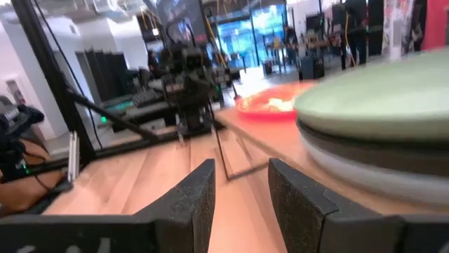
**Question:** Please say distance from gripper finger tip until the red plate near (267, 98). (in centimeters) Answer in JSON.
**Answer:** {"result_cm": 31.8}

